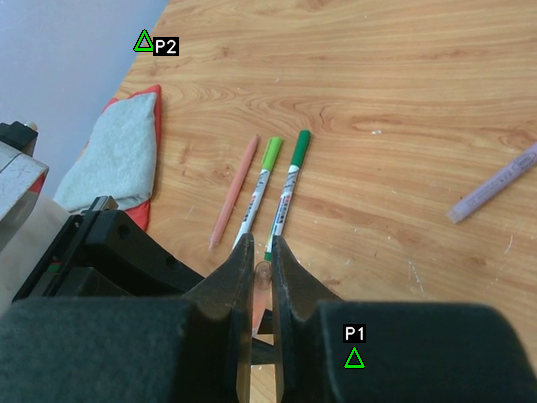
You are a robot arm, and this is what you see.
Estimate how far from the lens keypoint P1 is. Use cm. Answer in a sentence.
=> It's about 3 cm away.
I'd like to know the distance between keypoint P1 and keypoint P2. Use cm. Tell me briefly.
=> Around 85 cm, point to point.
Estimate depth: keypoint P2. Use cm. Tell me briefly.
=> About 74 cm.
